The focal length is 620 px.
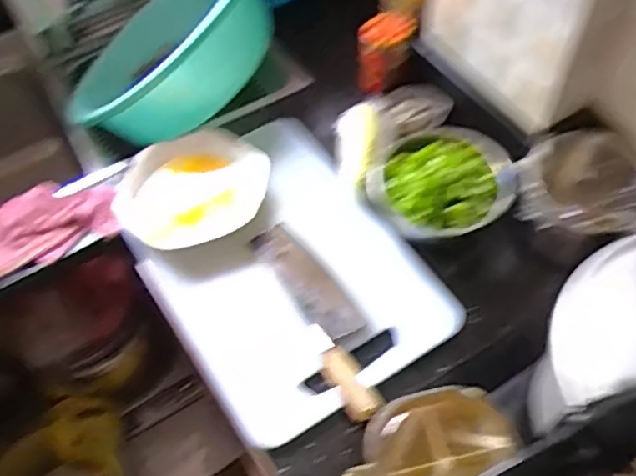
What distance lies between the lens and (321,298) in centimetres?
78.3

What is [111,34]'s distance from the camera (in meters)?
1.162

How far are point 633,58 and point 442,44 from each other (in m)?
0.280

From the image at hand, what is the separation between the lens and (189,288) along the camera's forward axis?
0.832 meters

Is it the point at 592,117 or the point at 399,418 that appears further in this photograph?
the point at 592,117

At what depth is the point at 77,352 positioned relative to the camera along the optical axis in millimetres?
1152

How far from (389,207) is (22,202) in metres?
0.519

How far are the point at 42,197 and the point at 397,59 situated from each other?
0.558m

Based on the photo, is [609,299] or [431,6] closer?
[609,299]

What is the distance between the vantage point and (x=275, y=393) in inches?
29.15

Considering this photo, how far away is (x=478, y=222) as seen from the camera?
79.3 centimetres

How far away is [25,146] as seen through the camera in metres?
1.248

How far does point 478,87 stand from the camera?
2.975 ft

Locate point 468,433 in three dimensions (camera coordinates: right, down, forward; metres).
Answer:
(0.160, 0.208, 0.648)

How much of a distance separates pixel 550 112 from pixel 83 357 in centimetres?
90.8

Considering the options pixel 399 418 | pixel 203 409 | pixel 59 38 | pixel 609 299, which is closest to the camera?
pixel 609 299

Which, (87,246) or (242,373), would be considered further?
(87,246)

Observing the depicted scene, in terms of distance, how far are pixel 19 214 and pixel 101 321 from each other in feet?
1.088

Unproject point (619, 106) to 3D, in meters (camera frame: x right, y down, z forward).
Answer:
(0.368, -0.160, 0.767)

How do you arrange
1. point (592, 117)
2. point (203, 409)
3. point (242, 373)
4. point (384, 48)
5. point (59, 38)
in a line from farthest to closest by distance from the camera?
point (203, 409)
point (59, 38)
point (384, 48)
point (592, 117)
point (242, 373)

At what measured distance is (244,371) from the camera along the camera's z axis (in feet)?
2.502

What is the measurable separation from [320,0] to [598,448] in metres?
0.940

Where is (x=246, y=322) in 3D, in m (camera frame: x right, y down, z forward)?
(-0.091, 0.108, 0.791)
